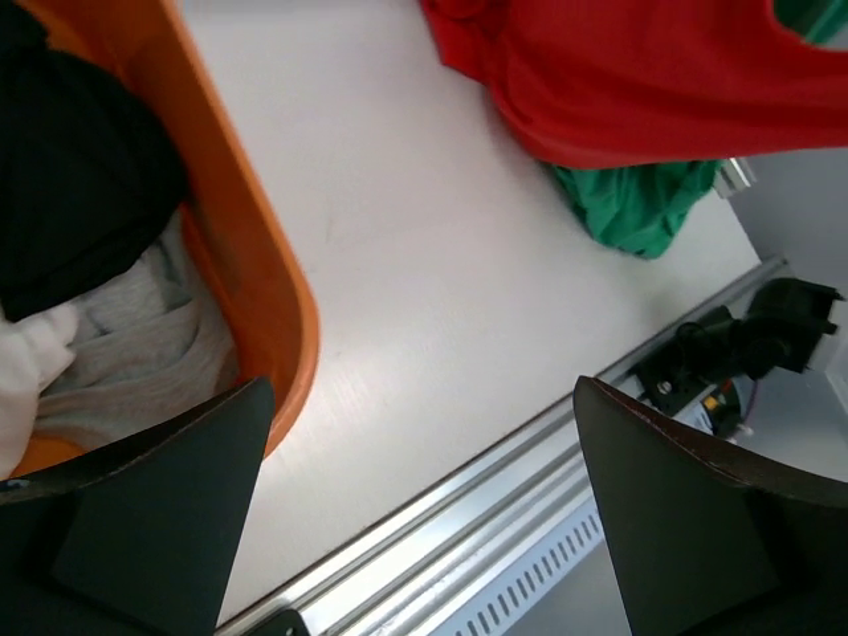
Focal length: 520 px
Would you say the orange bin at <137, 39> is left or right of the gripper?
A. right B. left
B

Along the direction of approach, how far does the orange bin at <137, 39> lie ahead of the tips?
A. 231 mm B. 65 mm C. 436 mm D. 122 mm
A

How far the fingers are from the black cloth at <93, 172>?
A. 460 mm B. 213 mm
B

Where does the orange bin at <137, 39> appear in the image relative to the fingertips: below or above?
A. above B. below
A

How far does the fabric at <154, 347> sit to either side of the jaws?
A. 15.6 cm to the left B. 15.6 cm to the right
A

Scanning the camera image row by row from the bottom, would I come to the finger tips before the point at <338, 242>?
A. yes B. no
A

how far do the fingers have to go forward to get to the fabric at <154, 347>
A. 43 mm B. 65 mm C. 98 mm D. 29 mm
C

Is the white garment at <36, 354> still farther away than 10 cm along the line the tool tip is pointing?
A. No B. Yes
A

